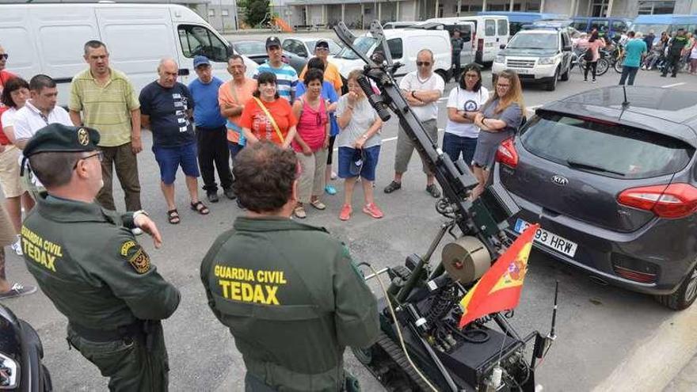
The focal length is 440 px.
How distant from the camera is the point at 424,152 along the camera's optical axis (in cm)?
235

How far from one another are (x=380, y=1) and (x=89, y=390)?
51.0 m

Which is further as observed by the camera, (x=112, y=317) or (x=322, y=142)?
(x=322, y=142)

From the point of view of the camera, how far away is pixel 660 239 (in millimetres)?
3121

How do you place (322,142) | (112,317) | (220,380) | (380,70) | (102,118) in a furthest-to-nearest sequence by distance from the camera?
(322,142) → (102,118) → (220,380) → (380,70) → (112,317)

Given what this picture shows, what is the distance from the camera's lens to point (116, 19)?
8484 mm

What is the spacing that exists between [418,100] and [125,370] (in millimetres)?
4264

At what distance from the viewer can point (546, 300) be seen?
3.76m

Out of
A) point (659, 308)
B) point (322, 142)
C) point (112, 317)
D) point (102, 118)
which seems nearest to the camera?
point (112, 317)

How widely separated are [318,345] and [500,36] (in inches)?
783

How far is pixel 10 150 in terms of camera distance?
4.27 meters

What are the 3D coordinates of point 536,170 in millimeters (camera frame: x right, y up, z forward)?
(1583, 213, 3717)

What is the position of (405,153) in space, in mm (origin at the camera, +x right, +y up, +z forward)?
(750, 559, 5770)

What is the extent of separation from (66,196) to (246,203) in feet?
2.91

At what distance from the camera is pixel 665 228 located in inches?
122

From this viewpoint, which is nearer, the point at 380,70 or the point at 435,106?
the point at 380,70

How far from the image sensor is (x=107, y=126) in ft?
14.4

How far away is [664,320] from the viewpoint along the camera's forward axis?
3.53m

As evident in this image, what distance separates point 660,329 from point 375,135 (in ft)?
10.3

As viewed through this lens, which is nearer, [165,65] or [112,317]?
[112,317]

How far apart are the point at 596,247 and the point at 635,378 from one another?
92 centimetres

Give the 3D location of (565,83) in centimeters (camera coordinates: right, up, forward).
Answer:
(786, 406, 1596)

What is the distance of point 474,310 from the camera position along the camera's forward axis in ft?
6.59
